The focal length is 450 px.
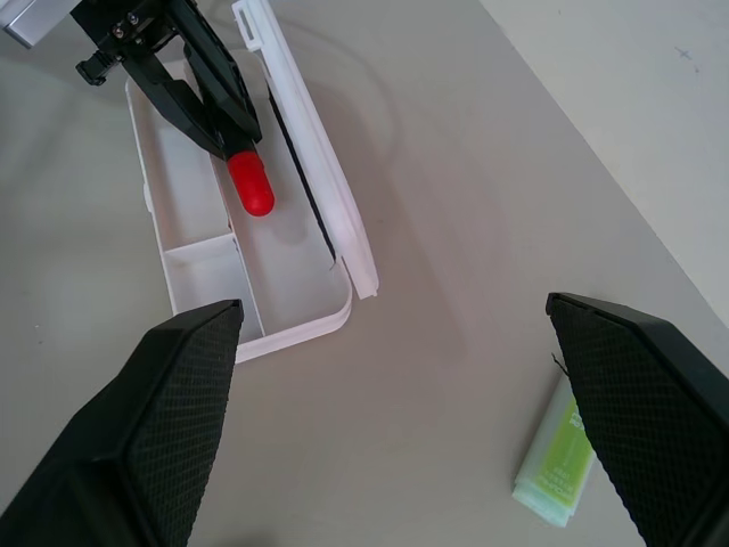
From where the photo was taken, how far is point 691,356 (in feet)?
0.220

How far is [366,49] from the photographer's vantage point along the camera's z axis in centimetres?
32.4

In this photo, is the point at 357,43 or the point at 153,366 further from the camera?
the point at 357,43

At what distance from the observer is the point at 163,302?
227 mm

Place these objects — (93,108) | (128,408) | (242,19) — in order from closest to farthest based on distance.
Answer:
(128,408)
(242,19)
(93,108)

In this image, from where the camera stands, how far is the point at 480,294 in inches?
9.43

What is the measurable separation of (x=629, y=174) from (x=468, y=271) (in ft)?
0.454

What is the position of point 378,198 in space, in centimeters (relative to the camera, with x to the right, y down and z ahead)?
(1.2, -4.3, 26.4)

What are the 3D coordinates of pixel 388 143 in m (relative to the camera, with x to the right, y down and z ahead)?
(0.019, -0.082, 0.285)

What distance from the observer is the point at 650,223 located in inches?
10.68

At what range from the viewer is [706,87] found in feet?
1.102

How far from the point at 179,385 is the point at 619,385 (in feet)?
0.235

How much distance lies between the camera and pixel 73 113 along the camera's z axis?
0.274m

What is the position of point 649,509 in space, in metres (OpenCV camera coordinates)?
(0.044, 0.036, 0.067)

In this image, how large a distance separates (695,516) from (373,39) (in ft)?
1.119

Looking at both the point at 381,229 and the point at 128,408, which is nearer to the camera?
the point at 128,408

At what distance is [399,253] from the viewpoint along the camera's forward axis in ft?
0.813

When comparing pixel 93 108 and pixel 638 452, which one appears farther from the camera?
pixel 93 108

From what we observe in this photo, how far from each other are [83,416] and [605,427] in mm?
83

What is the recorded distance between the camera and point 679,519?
61 mm

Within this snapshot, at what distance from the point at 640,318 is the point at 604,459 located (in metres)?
0.026

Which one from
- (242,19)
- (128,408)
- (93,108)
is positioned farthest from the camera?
(93,108)

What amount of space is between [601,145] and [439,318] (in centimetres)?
17.8
